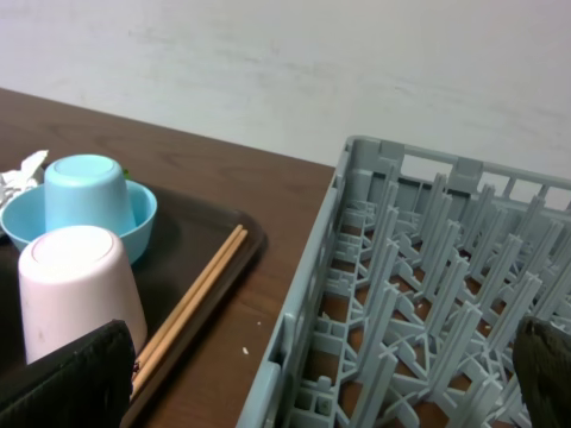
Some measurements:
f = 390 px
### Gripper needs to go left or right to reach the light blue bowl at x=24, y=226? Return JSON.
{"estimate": "left"}

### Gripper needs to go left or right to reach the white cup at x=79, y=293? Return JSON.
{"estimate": "left"}

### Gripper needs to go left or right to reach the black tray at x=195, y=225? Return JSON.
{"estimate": "left"}

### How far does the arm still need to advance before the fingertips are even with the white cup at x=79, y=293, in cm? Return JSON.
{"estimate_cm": 11}

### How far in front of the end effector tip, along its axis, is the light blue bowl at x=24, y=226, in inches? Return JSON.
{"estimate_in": 8}

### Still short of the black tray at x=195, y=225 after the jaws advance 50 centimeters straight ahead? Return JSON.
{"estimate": false}

